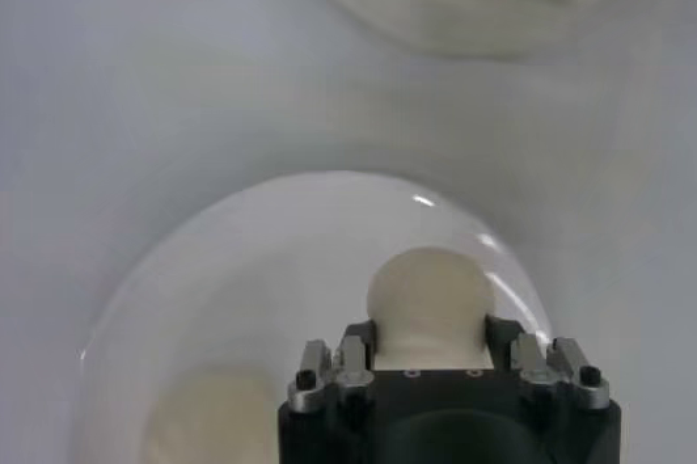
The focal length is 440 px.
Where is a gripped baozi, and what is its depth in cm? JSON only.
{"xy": [431, 296], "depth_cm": 23.1}
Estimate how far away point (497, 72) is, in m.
0.34
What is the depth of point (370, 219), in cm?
29.8
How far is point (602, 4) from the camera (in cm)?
36.9
